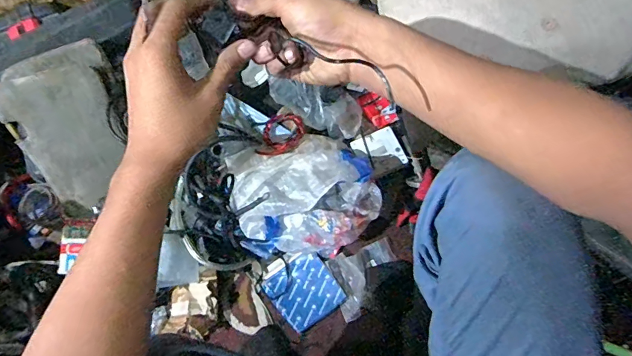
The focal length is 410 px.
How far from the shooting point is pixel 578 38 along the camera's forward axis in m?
0.53

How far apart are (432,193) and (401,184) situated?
0.35m

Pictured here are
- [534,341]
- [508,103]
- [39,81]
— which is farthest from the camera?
[39,81]

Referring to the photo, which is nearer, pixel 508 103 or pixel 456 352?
pixel 508 103

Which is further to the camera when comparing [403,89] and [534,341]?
[534,341]

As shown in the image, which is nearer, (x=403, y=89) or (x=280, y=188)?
(x=403, y=89)

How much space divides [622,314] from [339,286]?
46.1 centimetres

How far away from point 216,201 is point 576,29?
0.58m

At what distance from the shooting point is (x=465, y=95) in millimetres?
322

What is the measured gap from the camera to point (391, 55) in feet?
1.08

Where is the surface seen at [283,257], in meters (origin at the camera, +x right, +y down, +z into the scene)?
(-0.060, 0.145, 0.748)

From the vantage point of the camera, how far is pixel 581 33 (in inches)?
20.68

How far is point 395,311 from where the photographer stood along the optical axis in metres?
0.73

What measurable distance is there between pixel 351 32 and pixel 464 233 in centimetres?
21.5

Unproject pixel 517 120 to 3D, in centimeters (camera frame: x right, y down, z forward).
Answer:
(15.2, -4.3, 31.2)

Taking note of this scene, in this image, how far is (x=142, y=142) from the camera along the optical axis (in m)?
0.30

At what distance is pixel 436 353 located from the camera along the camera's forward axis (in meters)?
0.45

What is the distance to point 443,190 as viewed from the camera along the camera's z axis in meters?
0.41

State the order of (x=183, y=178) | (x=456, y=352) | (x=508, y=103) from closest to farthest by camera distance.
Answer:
(x=508, y=103) → (x=456, y=352) → (x=183, y=178)

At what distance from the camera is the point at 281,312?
2.375ft

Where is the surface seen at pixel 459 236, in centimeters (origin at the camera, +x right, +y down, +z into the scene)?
(14.0, 5.7, 40.3)

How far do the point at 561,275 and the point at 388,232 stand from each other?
16.91 inches

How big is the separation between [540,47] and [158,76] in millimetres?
473
